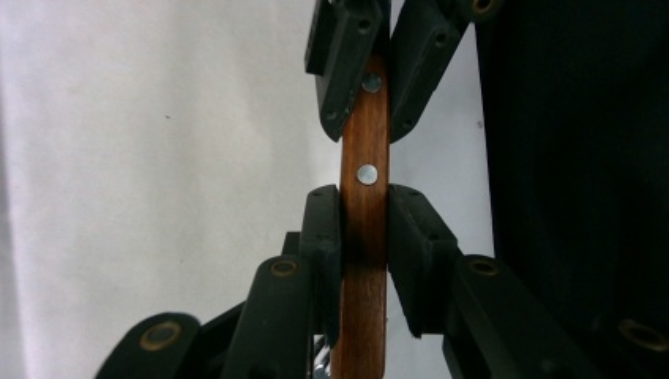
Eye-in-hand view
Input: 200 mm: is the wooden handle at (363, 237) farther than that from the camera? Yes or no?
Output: No.
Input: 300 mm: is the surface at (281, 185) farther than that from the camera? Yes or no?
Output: No.
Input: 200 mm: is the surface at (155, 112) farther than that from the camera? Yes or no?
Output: No.
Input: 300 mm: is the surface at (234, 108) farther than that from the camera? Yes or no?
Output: No.
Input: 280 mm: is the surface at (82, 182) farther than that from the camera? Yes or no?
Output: No.
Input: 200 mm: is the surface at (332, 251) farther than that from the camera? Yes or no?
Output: No.
